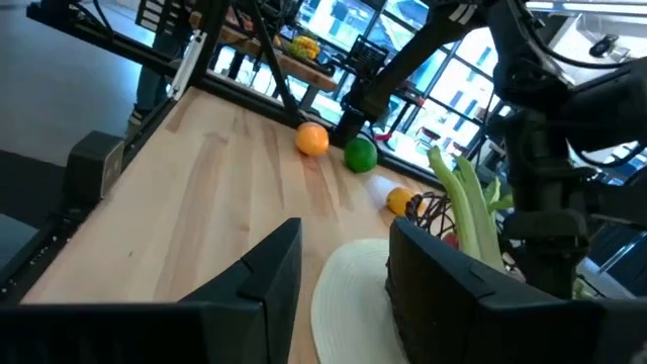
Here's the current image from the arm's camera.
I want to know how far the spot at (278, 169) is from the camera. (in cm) Maybe 54.4 cm.
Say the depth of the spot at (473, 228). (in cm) Close to 38.5 cm.
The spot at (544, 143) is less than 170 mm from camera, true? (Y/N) N
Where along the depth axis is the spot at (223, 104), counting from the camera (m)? About 0.672 m.
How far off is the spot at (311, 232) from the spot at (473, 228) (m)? Best guess: 0.197 m.
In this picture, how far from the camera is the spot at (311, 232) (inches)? The spot at (311, 232) sits about 17.1 in away.
